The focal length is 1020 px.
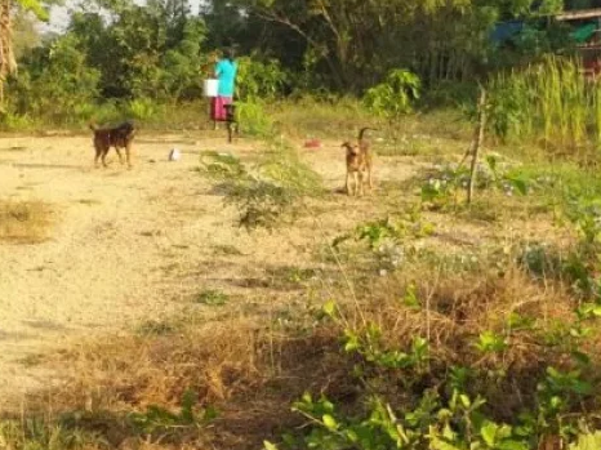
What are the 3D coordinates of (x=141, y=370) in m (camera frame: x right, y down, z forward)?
(-0.67, 0.61, 4.27)

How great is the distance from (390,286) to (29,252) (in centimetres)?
346

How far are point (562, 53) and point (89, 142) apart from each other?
9.56 meters

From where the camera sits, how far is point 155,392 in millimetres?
4099

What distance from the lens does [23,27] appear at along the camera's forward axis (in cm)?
2247

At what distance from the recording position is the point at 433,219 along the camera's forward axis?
7611 millimetres

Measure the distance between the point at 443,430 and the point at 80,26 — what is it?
1837 centimetres

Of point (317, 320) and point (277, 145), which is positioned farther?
point (277, 145)

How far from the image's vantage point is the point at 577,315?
3668mm

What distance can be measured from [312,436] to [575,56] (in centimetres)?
1617

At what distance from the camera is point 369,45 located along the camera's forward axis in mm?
21484

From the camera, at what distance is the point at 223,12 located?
2162 cm

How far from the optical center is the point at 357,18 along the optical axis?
21.1 m

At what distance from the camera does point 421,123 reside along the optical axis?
16.1 metres

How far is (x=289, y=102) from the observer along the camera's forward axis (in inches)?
776

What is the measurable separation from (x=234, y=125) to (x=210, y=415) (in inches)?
419

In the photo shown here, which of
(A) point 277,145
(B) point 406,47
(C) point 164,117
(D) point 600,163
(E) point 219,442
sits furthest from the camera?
(B) point 406,47

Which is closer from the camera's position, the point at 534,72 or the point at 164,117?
the point at 534,72

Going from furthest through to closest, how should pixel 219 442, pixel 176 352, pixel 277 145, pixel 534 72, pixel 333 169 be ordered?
pixel 534 72, pixel 333 169, pixel 277 145, pixel 176 352, pixel 219 442

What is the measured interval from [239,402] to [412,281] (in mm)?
962

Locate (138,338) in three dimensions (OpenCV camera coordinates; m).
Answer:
(-0.78, 0.55, 4.93)

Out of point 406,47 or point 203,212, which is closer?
point 203,212

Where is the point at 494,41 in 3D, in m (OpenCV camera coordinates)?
(4.03, -3.80, 21.39)
